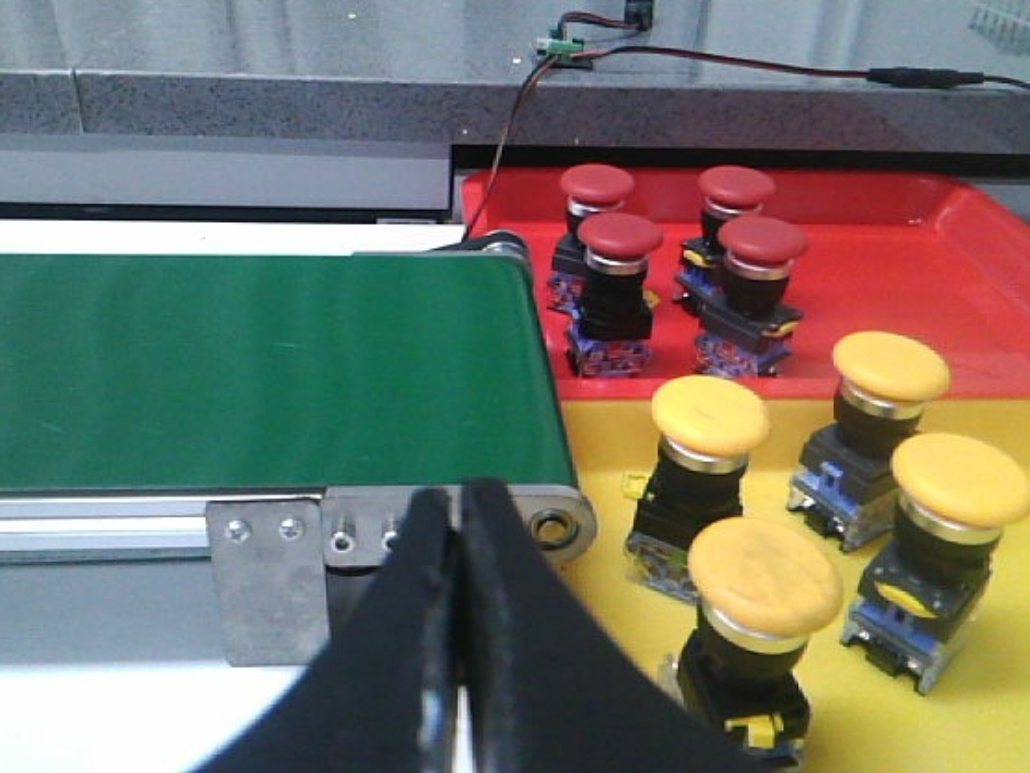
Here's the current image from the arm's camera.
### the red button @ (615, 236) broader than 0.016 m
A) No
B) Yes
B

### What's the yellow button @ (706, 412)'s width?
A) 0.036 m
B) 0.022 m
A

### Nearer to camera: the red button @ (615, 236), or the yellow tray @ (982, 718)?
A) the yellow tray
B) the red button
A

